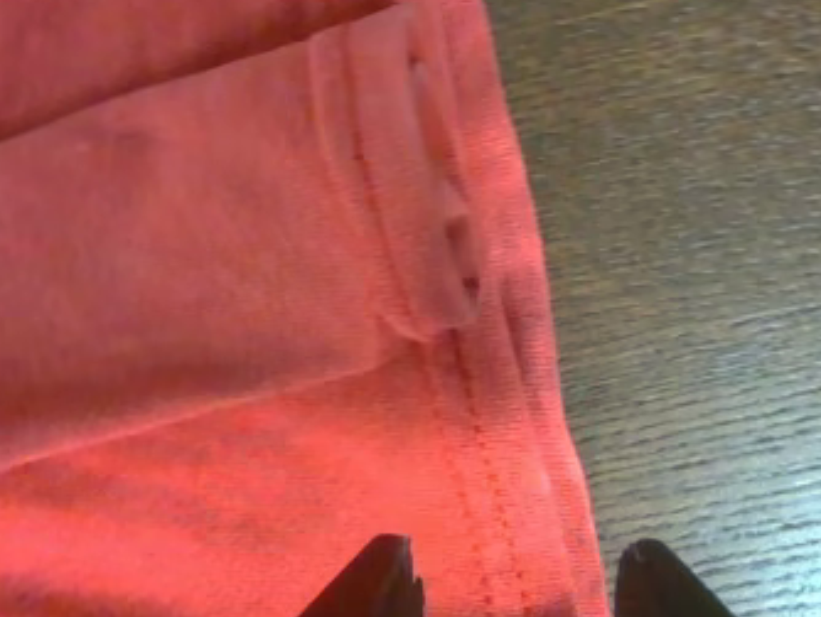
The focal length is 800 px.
The orange-red cloth at <146, 333>: lateral and vertical shift needed to align the TCP (cm)? Number only. Count left and down as positive.
(5.9, -1.1)

how far forward must the claw go to be level with the orange-red cloth at <146, 333>
(Unit: cm) Number only.
4.1

